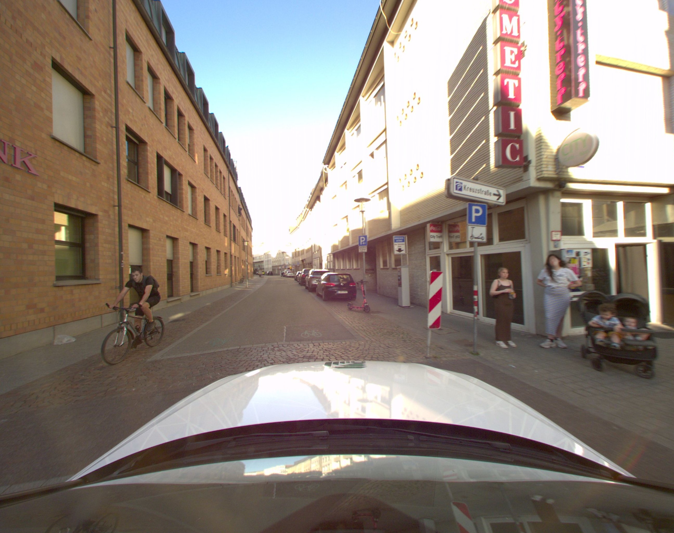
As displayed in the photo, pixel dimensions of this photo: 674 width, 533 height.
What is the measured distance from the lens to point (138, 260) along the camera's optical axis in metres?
10.6

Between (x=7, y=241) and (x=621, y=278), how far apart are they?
46.0 feet

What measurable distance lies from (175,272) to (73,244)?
21.3ft

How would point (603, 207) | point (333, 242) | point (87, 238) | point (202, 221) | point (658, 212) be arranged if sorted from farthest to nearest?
point (333, 242) → point (202, 221) → point (87, 238) → point (603, 207) → point (658, 212)

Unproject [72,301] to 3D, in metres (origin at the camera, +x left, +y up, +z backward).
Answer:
(7.37, -0.98, -6.91)

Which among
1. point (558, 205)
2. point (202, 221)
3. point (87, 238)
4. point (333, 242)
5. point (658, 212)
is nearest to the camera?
point (558, 205)

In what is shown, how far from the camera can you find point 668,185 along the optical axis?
227 inches

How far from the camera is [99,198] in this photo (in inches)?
317

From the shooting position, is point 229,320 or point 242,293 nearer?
point 229,320

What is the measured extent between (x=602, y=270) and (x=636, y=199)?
202cm

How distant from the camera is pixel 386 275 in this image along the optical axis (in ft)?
45.7

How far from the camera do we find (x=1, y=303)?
17.1 feet

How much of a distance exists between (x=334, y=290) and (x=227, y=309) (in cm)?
493

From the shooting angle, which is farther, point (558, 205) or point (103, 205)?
point (103, 205)

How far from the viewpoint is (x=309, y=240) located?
46253 mm

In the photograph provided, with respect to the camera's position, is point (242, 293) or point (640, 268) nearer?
point (640, 268)

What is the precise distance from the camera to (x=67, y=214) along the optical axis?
722 centimetres

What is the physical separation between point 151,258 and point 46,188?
512 cm

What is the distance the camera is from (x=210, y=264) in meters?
19.7

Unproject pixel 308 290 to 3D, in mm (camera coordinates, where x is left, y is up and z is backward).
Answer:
(2542, -1913, -19014)

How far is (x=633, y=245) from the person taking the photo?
624 centimetres

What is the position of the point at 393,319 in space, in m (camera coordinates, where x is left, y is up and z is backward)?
(-1.64, -1.73, -8.08)

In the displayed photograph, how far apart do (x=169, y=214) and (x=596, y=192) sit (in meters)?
16.1
